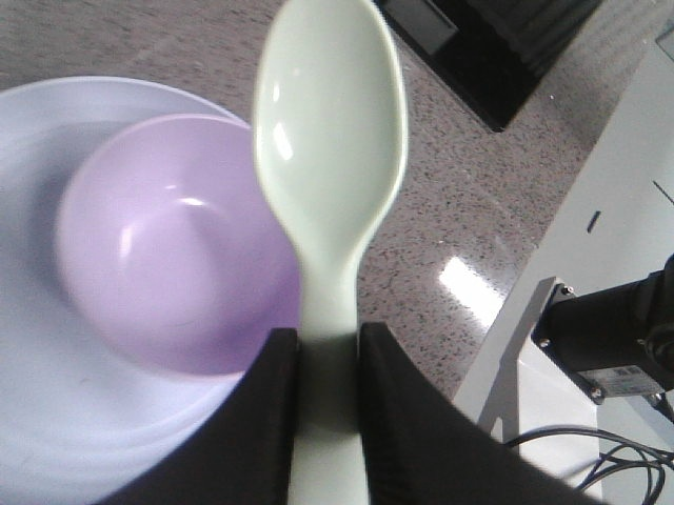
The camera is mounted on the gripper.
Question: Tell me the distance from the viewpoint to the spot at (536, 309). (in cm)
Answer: 46.9

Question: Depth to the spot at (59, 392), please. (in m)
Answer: 0.239

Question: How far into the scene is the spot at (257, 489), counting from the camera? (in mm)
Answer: 62

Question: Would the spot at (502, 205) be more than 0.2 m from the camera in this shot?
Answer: yes

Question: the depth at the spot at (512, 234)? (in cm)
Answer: 40.4

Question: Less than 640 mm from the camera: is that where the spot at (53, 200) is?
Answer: yes

